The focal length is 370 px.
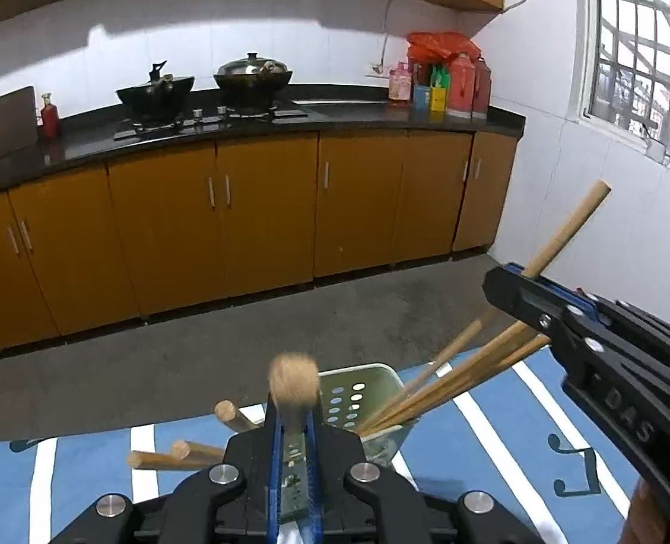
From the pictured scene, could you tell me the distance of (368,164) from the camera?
1.447m

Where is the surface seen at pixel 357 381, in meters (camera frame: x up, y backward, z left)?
(-0.086, -0.279, -0.019)

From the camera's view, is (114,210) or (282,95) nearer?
(114,210)

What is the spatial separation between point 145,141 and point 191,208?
300mm

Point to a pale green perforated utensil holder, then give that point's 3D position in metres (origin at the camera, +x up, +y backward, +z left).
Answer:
[364,393], at (-0.097, -0.285, -0.025)

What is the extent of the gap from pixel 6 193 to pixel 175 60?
944 millimetres

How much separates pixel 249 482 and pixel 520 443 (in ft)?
1.406

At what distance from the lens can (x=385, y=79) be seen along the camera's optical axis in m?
1.850

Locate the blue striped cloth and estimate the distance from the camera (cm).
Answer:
[521,417], 41.3 cm

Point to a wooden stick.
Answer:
[294,384]

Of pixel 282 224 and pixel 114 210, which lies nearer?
pixel 114 210

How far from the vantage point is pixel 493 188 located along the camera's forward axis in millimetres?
1830

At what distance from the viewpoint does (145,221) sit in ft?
3.789

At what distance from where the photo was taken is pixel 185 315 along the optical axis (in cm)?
145.0

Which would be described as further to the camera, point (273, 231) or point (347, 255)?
point (347, 255)

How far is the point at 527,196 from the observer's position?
5.828 feet

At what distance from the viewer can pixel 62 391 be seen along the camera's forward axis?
3.343 feet

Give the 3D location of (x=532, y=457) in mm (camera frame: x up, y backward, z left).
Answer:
(-216, -359, -250)

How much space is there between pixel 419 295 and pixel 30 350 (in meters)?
1.803

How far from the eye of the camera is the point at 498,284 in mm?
156
